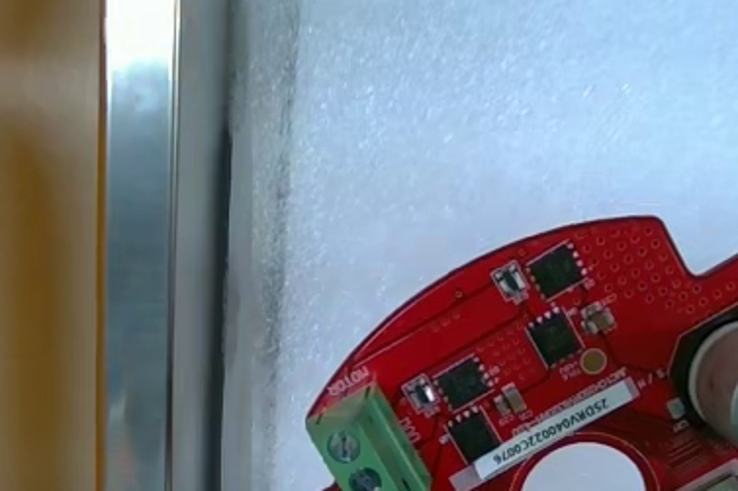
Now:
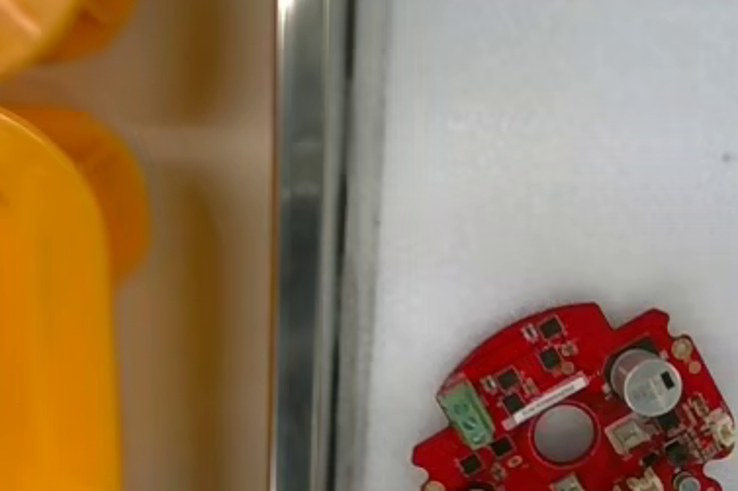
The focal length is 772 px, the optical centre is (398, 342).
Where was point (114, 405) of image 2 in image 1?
out of view
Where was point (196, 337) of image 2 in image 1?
[26, 362]
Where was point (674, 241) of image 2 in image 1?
[704, 245]
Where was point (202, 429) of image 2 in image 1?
out of view
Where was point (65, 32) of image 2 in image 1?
out of view
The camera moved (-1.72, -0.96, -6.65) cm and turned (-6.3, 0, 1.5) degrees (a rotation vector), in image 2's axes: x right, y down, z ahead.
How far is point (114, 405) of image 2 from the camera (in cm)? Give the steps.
Match in image 1: out of view, so can't triangulate
Depth ≈ 15.5 cm
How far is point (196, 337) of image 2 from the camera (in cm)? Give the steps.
Match in image 1: (26, 362)
Lens distortion: small
Without the rotation = (26, 362) rotated by (6.3, 0, -1.5) degrees = (25, 287)
Disparity in x = 25 - 196 = -171 px
Pixels from centre = 25 - 398 = -373 px
Depth = (focal length * move right - pixels from centre * move ahead) / disparity = (772 * (-1.72) - (-373) * (-6.65)) / (-171) = (-1327.84 - 2480.45) / (-171) = -3808.29 / (-171) = 22.3 cm
